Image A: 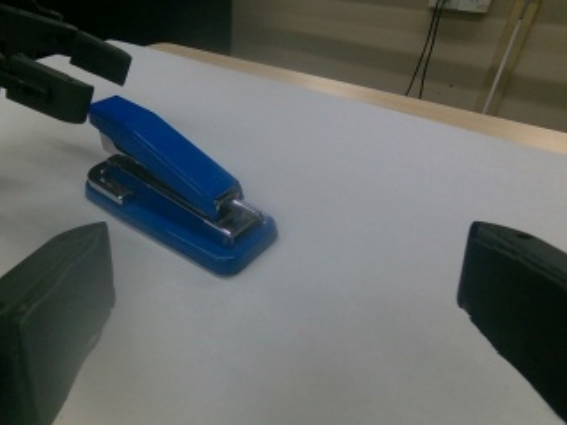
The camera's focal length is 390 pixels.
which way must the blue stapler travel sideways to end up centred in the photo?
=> right
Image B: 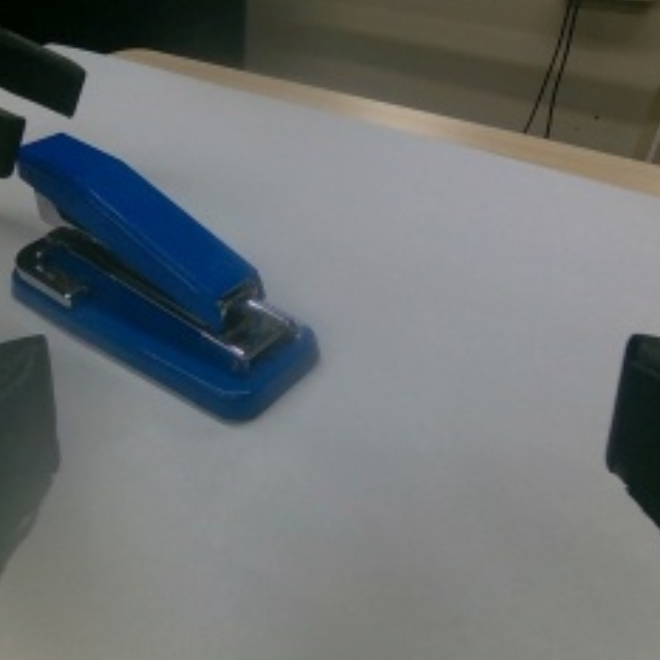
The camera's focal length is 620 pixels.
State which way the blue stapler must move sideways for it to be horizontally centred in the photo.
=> right
